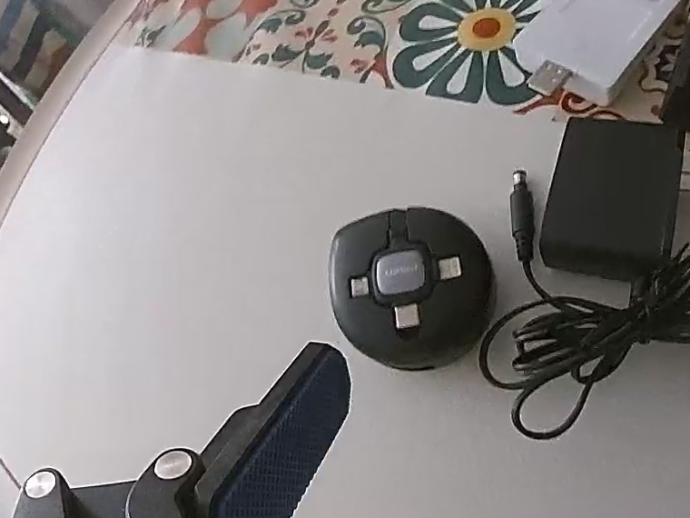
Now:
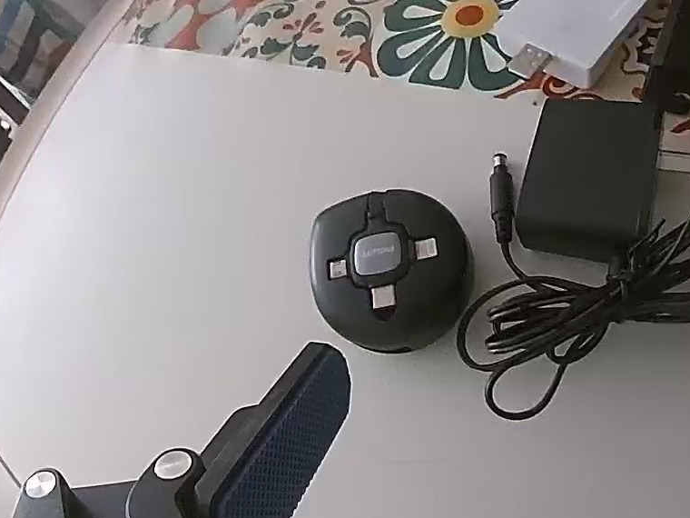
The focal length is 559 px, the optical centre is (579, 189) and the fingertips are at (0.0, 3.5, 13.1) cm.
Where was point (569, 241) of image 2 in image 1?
[592, 260]
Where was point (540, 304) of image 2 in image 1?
[567, 326]
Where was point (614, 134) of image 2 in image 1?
[637, 155]
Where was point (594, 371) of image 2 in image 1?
[616, 391]
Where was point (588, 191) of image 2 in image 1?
[612, 211]
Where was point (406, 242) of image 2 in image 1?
[429, 261]
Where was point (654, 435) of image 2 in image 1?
[675, 454]
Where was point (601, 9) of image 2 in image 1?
[621, 26]
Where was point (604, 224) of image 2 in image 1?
[628, 244]
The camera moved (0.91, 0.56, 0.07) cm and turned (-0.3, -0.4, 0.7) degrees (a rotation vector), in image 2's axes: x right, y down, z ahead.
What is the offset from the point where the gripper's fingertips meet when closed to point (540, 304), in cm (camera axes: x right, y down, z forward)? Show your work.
Same point in image 1: (567, 326)
Lens distortion: small
Without the rotation = (567, 326) rotated by (0.3, 0.4, -0.7) degrees = (573, 323)
Parallax in x = 573 - 540 = 33 px
Pixels from centre = 573 - 579 = -6 px
Depth = (focal length · move right - pixels from centre · move ahead) / parallax = (559 · 0.91 - (-6) · 0.07) / 33 = (508.69 - (-0.42)) / 33 = 509.11 / 33 = 15.4 cm
Right of the camera = (x - centre x) · depth / focal length = (540 - 579) · 15.4 / 559 = -1.1 cm
Down from the camera = (y - centre y) · depth / focal length = (304 - 189) · 15.4 / 559 = 3.2 cm
Offset = (right, down, depth) - fingertips = (-1.1, 3.2, 15.4) - (0.0, 3.5, 13.1) = (-1.1, -0.3, 2.3) cm
Between the fingers? no
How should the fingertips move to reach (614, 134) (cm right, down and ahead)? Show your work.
Same point in image 1: (637, 155)
Lens distortion: small
Without the rotation = (637, 155) rotated by (0.3, 0.4, -0.7) degrees = (641, 151)
Parallax in x = 641 - 614 = 27 px
Pixels from centre = 641 - 579 = 62 px
Depth = (focal length · move right - pixels from centre · move ahead) / parallax = (559 · 0.91 - 62 · 0.07) / 27 = (508.69 - 4.34) / 27 = 504.35 / 27 = 18.7 cm
Right of the camera = (x - centre x) · depth / focal length = (614 - 579) · 18.7 / 559 = 1.2 cm
Down from the camera = (y - centre y) · depth / focal length = (134 - 189) · 18.7 / 559 = -1.8 cm
Offset = (right, down, depth) - fingertips = (1.2, -1.8, 18.7) - (0.0, 3.5, 13.1) = (1.2, -5.3, 5.6) cm
Between the fingers? no
